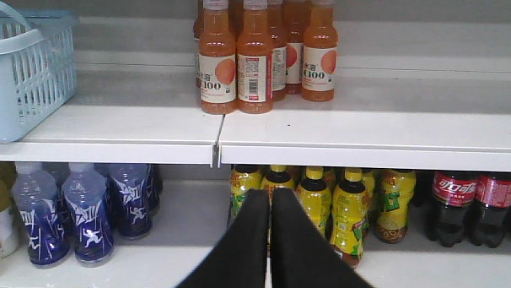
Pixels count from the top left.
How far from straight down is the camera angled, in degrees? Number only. 61
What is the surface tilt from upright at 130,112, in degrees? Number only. 90
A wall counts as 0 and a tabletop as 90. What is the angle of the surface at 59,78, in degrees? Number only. 6
